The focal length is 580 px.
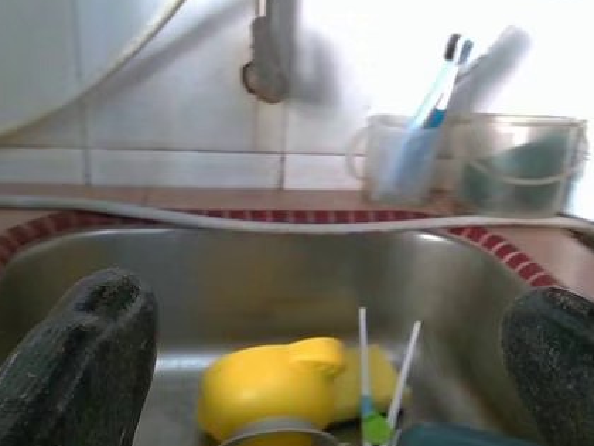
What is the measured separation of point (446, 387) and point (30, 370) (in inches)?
19.64

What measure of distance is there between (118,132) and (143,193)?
61 mm

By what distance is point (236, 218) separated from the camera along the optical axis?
51.2 centimetres

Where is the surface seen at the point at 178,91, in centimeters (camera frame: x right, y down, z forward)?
(-11.1, -12.3, 54.0)

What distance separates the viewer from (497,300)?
0.474m

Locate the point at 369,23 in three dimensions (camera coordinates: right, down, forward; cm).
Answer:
(6.8, -18.7, 54.9)

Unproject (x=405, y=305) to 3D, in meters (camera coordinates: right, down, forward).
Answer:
(0.103, 0.079, 0.545)

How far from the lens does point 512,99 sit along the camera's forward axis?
1.973 ft

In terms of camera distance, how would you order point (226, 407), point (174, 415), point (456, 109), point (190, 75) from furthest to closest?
point (456, 109)
point (190, 75)
point (174, 415)
point (226, 407)

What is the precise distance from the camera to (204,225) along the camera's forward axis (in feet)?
1.618

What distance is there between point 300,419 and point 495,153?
0.282 m

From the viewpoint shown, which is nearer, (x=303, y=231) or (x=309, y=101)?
(x=303, y=231)

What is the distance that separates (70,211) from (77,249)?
39 millimetres

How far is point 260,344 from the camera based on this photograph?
0.542 m

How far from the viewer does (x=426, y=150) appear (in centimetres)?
53.6

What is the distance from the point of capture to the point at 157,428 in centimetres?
47.6

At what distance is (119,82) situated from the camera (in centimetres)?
52.8

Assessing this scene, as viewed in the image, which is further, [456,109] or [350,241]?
[456,109]

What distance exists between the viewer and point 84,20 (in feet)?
1.655

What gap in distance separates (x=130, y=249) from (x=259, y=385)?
0.172 metres

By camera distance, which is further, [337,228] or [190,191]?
[190,191]

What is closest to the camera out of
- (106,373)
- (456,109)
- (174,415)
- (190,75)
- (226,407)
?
(106,373)

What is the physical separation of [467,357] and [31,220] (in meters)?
0.394
